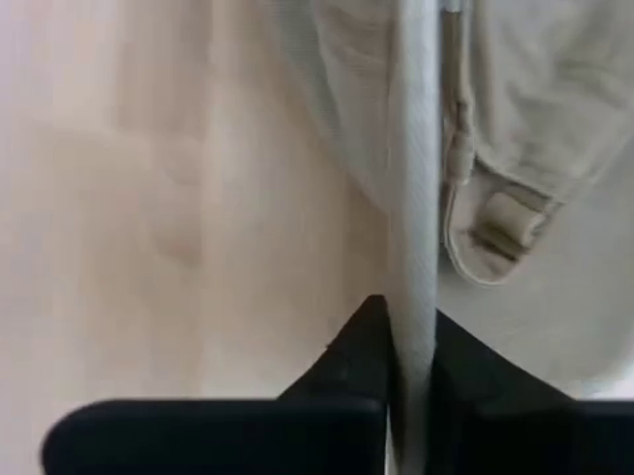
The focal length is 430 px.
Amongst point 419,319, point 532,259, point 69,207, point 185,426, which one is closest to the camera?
point 185,426

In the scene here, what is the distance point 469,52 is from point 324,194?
0.236ft

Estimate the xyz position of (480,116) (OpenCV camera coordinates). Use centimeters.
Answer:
(5.8, -4.3, 14.8)

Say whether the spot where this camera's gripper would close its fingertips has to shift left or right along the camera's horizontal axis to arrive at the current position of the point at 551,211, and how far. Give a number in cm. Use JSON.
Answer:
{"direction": "right", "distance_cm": 6.5}

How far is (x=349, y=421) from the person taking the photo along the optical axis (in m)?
0.034

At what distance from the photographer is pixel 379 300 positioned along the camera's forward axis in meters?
0.100

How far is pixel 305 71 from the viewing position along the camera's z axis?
0.468ft

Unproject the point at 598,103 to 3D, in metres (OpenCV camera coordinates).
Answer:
(0.107, -0.051, 0.153)

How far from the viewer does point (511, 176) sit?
148 mm

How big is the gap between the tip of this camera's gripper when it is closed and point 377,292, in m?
0.043

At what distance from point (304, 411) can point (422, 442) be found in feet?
0.176

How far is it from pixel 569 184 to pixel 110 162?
154 mm

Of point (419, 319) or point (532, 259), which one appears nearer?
point (419, 319)

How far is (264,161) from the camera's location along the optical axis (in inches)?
5.61

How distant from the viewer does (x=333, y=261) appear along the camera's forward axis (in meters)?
0.148

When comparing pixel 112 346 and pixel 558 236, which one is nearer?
pixel 112 346

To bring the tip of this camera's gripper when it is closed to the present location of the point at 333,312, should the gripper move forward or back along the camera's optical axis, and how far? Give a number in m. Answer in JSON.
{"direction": "forward", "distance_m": 0.040}

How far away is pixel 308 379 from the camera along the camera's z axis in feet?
0.213

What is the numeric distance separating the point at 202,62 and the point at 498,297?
0.130 m

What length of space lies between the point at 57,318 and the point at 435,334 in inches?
4.46

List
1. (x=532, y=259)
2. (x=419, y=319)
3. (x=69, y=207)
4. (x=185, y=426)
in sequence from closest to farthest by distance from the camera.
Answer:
(x=185, y=426)
(x=419, y=319)
(x=69, y=207)
(x=532, y=259)

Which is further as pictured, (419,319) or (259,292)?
(259,292)

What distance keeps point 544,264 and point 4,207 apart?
0.180 meters

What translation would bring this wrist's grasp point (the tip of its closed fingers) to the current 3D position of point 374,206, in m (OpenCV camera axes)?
(0.001, -0.030, 0.042)

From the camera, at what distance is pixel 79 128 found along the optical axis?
0.132m

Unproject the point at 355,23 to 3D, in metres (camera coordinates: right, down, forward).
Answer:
(0.013, -0.068, 0.136)

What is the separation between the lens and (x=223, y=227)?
141 mm
